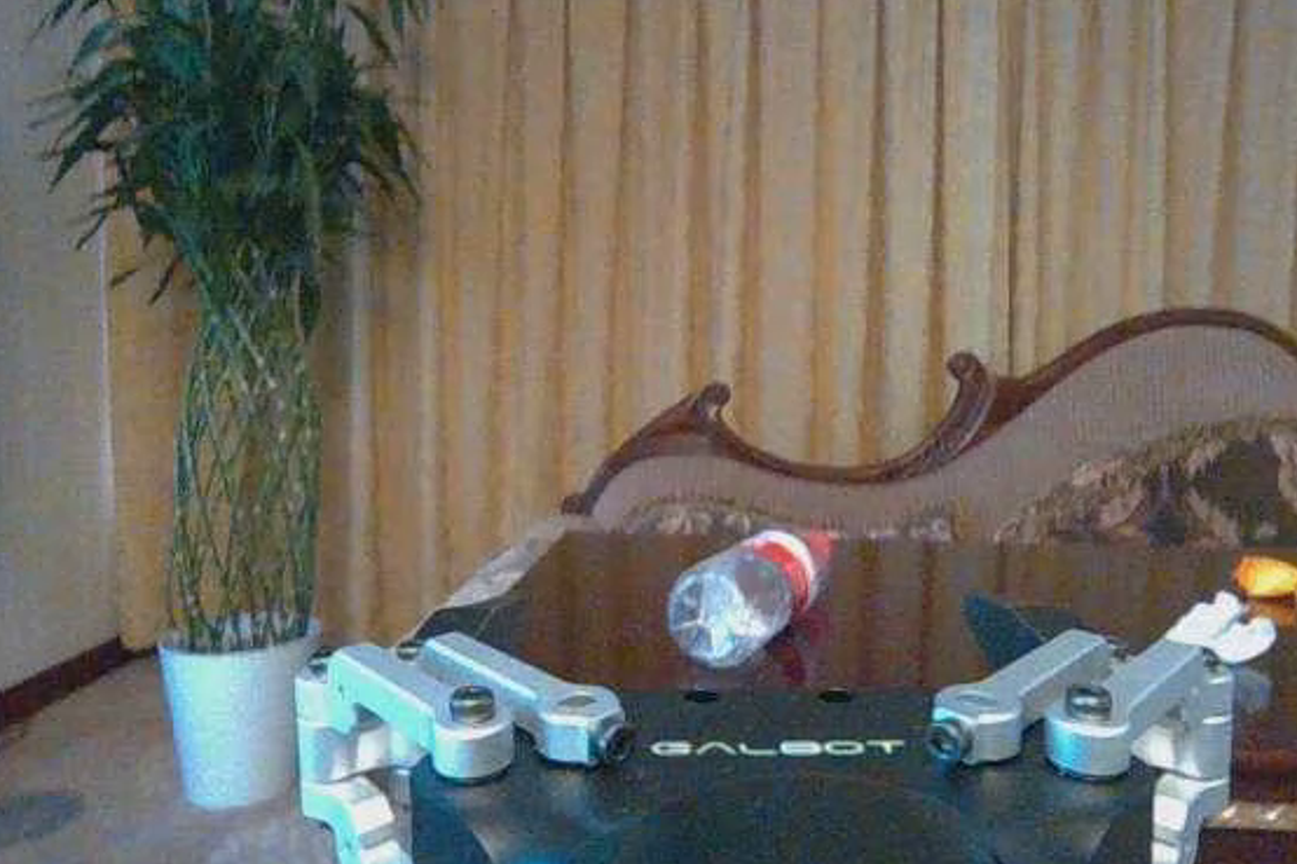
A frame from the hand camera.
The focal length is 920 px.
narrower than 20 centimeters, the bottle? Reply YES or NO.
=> YES
